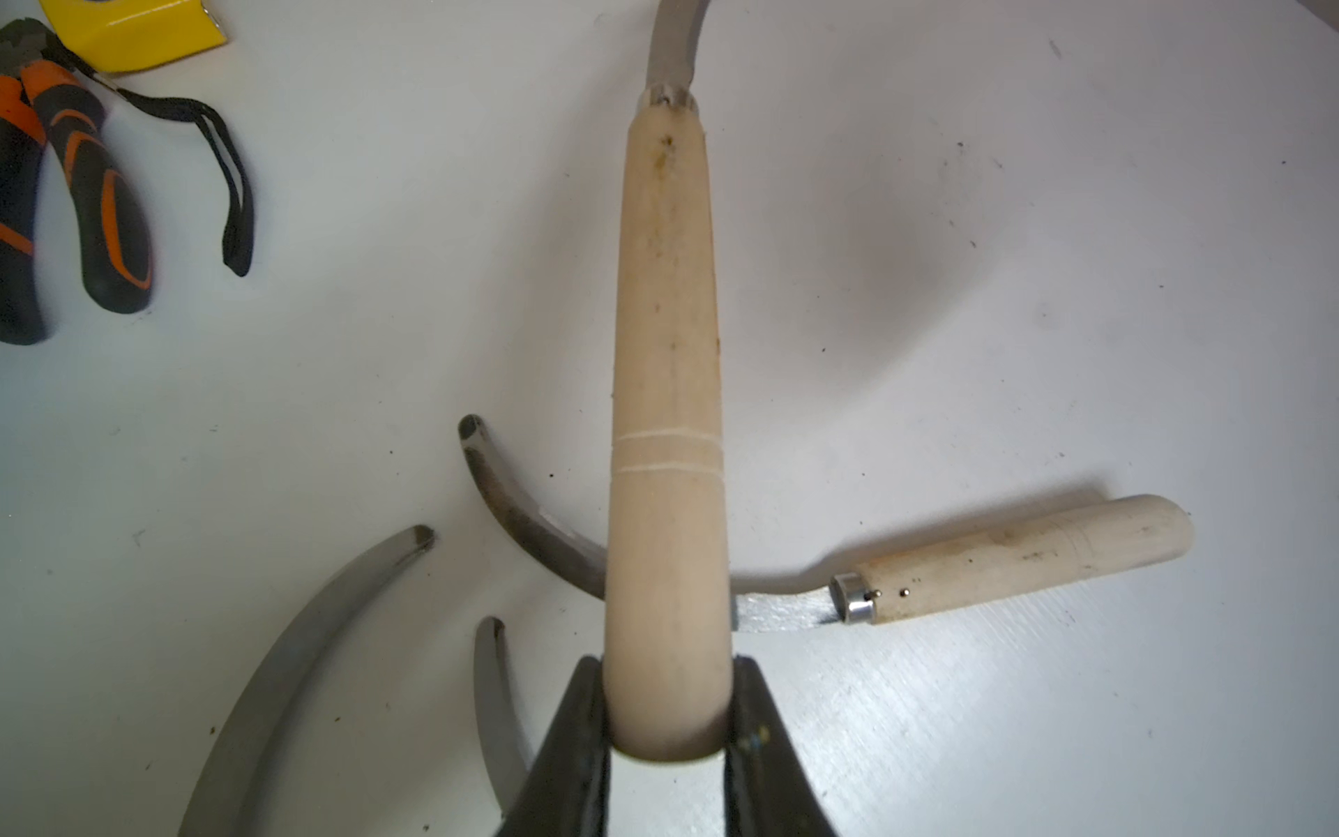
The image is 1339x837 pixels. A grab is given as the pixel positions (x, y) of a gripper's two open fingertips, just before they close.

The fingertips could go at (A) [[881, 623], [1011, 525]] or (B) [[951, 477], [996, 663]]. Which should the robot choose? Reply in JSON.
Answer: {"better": "B", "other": "too_narrow"}

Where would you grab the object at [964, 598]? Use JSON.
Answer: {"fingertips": [[971, 498], [1014, 624]]}

